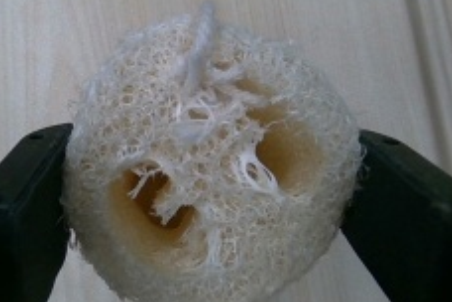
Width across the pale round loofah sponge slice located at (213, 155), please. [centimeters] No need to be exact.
~5 centimeters
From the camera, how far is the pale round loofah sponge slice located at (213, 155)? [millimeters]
~71 millimeters
